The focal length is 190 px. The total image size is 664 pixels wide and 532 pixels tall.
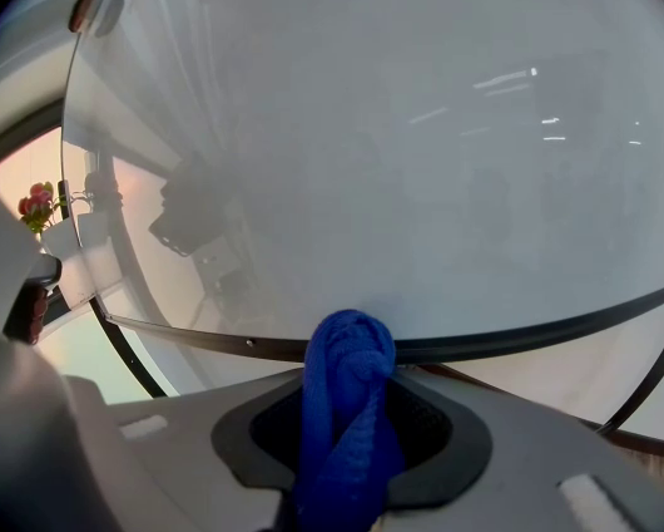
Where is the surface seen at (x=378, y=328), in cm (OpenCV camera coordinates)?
(2.4, 3.2, 9.3)

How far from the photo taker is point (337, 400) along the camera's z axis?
8.4 cm

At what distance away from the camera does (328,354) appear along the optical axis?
0.287 feet

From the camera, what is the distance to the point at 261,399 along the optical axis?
6.7cm

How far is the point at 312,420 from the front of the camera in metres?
0.076

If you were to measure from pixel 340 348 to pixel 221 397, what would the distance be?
0.057 metres

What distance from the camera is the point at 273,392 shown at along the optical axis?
0.246 feet

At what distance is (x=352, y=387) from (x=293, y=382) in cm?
3.0

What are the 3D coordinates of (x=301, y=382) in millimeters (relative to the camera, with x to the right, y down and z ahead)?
(-16, 58, 86)

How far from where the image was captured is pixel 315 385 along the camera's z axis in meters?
0.082

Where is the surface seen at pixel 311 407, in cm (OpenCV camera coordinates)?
(-1.1, 6.8, 7.9)

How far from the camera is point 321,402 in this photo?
80 mm

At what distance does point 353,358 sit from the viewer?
84 mm

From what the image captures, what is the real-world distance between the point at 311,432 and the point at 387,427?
0.137 ft

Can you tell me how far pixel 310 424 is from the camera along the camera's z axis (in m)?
0.075
